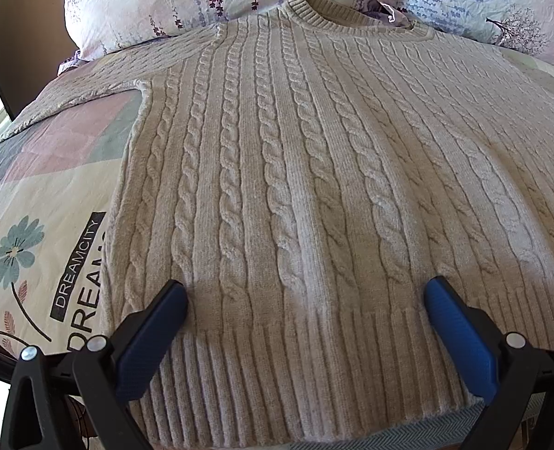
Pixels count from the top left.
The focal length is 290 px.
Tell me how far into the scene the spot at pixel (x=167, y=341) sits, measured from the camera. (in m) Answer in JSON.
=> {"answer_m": 0.091}
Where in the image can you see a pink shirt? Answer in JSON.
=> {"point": null}
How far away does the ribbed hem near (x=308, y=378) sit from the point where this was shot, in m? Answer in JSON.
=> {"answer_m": 0.088}
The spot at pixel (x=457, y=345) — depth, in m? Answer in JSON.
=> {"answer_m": 0.073}
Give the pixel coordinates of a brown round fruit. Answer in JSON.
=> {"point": null}
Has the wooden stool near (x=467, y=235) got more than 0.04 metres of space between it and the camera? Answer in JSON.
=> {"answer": null}
